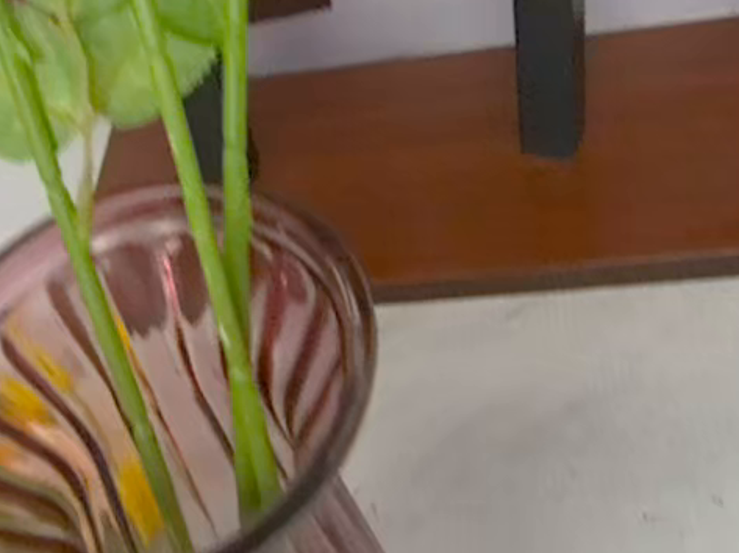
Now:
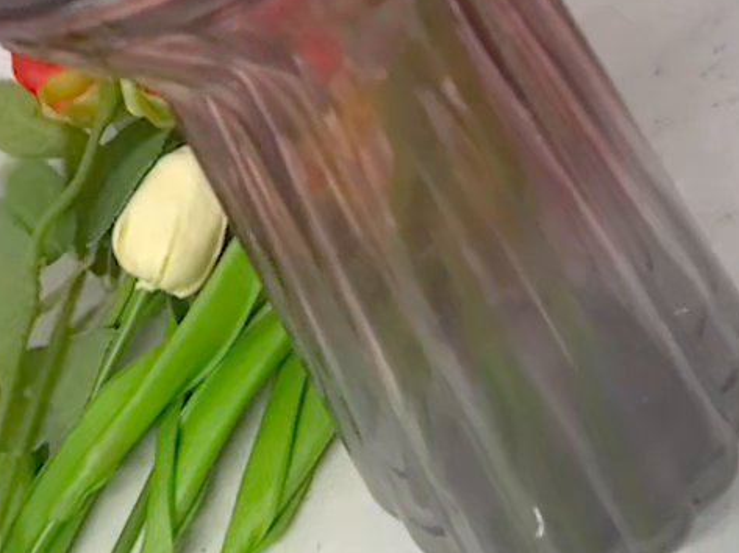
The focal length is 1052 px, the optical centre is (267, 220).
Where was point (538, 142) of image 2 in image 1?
out of view
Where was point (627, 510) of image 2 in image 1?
out of view
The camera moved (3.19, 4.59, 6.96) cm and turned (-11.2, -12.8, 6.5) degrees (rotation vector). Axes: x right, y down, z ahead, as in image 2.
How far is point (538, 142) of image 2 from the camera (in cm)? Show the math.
In image 1: out of view, so can't triangulate
Depth ≈ 17.5 cm
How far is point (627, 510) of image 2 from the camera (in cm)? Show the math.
In image 1: out of view, so can't triangulate
Depth ≈ 22.9 cm
